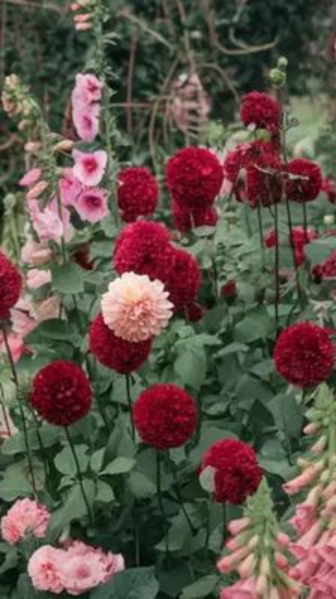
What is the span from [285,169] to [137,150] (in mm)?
3262

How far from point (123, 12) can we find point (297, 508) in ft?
14.4

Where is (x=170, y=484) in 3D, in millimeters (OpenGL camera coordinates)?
(5, -373, -3385)

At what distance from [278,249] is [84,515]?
750 millimetres

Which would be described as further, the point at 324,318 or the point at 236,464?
the point at 324,318

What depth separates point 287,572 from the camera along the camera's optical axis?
250cm

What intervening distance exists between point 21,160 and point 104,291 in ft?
12.4

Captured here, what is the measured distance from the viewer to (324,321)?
360 cm

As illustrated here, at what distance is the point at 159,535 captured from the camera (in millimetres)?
3467

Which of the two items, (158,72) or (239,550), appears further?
(158,72)

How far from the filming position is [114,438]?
11.1 feet

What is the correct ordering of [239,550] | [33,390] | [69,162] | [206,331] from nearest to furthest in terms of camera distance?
[239,550] → [33,390] → [206,331] → [69,162]

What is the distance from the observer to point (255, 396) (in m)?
3.44

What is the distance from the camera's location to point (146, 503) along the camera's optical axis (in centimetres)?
346

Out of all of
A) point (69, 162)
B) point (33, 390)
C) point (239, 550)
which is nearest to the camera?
point (239, 550)

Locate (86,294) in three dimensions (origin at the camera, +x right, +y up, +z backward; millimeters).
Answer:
(-179, 12, -3671)

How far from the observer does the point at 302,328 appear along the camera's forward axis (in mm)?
2942

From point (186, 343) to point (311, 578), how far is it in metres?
1.04

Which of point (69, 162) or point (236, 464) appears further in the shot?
point (69, 162)

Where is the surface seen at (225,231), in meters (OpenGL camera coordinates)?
(0.14, 0.16, -3.95)

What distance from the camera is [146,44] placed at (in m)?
6.79

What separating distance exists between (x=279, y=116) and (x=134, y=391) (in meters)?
0.67

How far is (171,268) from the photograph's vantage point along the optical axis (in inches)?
127
